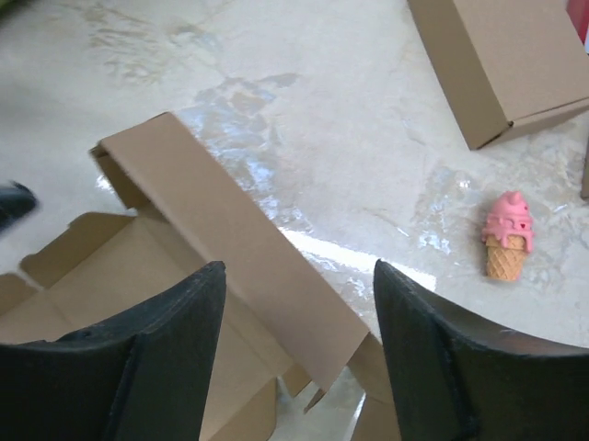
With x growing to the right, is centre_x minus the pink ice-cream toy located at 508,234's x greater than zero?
no
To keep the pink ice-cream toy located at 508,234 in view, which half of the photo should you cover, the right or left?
left
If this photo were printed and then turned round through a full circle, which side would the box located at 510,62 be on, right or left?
right
